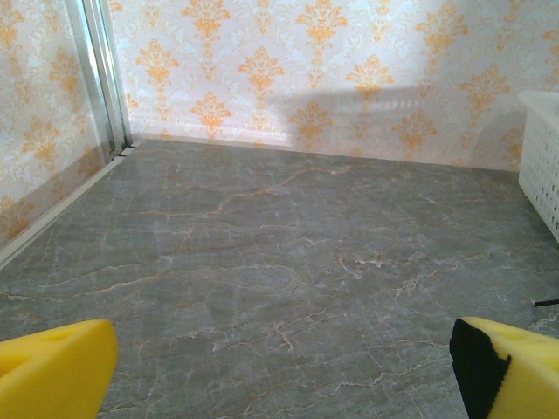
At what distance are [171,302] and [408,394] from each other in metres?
0.16

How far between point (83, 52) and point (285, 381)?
1.503ft

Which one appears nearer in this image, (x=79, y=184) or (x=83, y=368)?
(x=83, y=368)

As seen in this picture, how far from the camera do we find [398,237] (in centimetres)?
32.1

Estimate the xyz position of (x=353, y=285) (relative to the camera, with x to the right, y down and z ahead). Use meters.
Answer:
(0.061, 0.059, 0.267)

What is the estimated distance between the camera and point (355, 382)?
202mm

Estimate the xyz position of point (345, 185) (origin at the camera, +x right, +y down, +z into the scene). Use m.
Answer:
(0.082, -0.029, 0.401)

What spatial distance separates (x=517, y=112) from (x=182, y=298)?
46.2 centimetres

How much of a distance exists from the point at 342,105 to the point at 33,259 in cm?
38.7

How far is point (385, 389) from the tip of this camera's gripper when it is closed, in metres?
0.14

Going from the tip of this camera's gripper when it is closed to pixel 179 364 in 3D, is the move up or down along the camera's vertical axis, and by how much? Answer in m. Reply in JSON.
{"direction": "down", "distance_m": 0.059}

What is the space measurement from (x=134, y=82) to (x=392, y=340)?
1.521ft

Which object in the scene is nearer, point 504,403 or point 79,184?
point 504,403

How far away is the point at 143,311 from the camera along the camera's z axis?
0.24 m

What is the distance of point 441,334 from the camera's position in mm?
233

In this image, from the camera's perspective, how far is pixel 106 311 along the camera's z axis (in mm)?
236

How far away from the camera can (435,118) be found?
0.46m

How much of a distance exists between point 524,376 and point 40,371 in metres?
0.10

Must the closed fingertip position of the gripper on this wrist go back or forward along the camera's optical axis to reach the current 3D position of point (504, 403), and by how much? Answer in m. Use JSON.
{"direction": "back", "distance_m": 0.021}

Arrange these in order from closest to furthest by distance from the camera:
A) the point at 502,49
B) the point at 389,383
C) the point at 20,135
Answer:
the point at 389,383 < the point at 20,135 < the point at 502,49

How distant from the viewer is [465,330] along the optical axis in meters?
0.09

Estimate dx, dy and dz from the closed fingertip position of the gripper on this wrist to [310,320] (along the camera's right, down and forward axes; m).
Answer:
(0.023, 0.042, 0.144)

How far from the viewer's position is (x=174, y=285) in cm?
25.9

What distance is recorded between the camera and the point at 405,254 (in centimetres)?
30.1

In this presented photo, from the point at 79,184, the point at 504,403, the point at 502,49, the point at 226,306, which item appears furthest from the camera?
the point at 79,184

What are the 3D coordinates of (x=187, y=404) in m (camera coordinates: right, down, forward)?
(-0.048, 0.107, 0.187)
